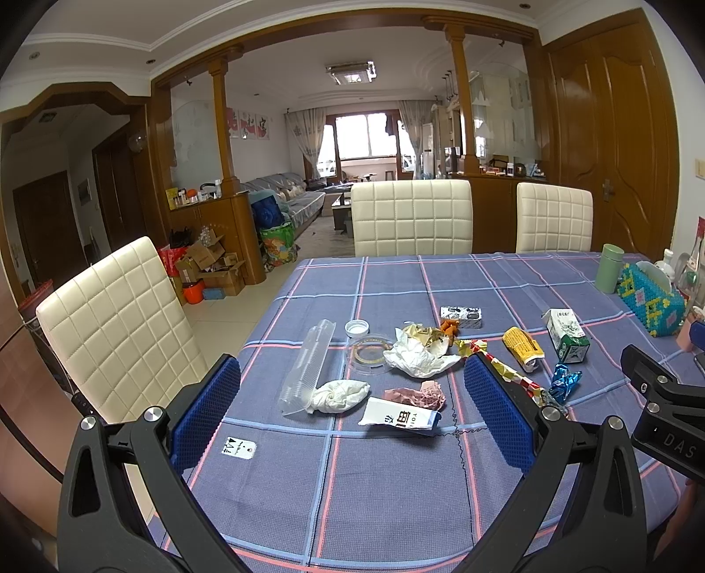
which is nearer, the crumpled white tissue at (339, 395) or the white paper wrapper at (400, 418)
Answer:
the white paper wrapper
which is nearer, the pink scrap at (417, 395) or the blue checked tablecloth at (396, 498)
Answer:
the blue checked tablecloth
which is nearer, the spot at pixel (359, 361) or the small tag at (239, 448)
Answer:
the small tag at (239, 448)
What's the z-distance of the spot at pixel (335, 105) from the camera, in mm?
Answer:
4892mm
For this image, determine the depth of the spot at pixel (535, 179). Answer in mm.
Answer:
1817mm
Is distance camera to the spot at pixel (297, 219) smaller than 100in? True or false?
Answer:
false
